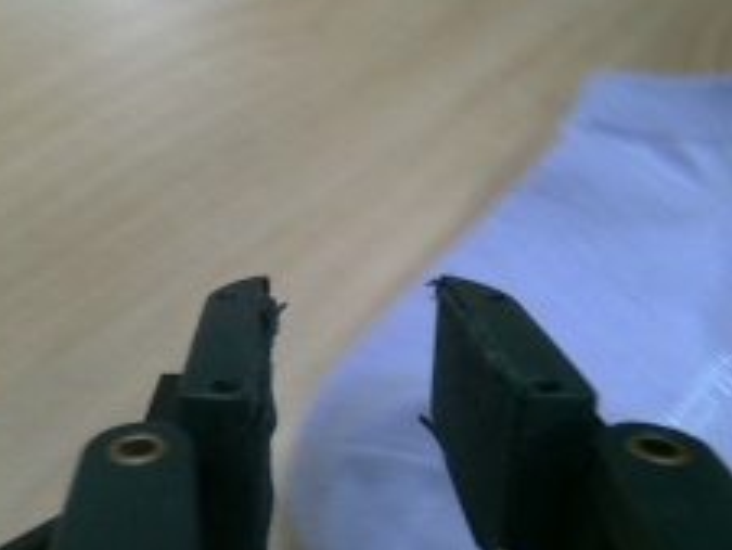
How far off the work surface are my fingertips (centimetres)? The drop is 4.0 centimeters.
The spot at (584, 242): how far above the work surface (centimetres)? It's 0.0 centimeters up.
